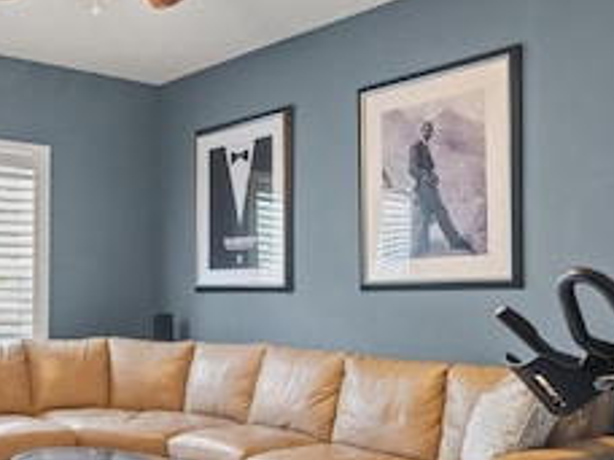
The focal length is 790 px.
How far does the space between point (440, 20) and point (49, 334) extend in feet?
10.4

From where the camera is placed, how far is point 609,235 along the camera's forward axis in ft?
12.4

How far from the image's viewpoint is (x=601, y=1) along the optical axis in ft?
12.7

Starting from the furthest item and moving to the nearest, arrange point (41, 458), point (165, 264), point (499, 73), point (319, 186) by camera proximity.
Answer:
point (165, 264), point (319, 186), point (499, 73), point (41, 458)

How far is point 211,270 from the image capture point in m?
5.57

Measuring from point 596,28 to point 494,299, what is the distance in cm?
128

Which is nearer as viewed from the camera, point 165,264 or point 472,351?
point 472,351

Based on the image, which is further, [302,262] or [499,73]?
[302,262]

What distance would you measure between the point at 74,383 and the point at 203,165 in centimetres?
182

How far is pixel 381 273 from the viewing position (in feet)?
15.0

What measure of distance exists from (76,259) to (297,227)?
5.44 ft

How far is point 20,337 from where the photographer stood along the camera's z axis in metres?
5.14

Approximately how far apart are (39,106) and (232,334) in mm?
2095

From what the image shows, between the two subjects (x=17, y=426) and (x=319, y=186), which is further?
(x=319, y=186)

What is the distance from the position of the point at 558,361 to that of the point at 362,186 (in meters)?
2.83

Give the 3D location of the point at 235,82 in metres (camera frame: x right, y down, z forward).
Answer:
(-0.52, -1.00, 5.51)

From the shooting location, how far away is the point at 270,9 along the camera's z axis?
4606 millimetres

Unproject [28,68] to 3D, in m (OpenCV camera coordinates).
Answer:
(-1.93, -1.13, 5.27)

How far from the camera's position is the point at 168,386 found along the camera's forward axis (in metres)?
4.99

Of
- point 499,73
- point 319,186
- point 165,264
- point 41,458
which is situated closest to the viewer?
point 41,458

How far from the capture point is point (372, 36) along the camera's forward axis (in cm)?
472

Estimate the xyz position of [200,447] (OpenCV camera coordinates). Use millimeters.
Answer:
(-551, 1122, 3970)

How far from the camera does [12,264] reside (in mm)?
5117
